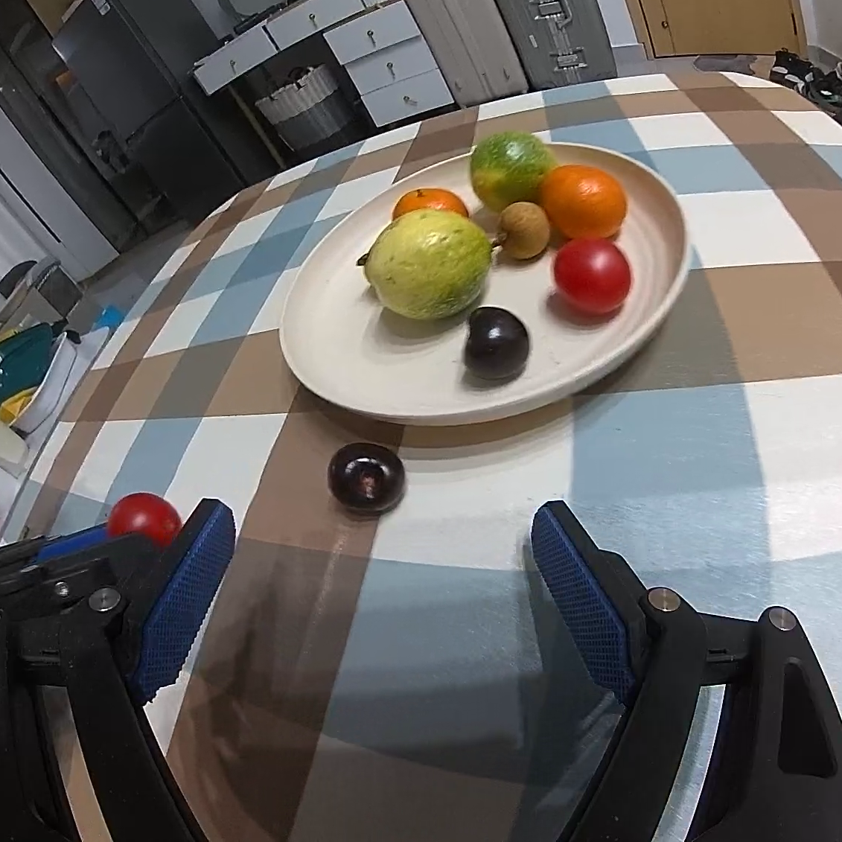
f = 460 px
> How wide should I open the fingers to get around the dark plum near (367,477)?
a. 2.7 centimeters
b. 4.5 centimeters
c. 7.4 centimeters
a
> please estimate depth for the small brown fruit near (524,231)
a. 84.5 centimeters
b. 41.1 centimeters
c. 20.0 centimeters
c
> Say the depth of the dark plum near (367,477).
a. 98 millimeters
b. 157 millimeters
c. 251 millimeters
b
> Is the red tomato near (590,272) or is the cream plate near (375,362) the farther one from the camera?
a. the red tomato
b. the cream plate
b
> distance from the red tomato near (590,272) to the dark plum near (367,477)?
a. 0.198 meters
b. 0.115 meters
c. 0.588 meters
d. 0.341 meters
b
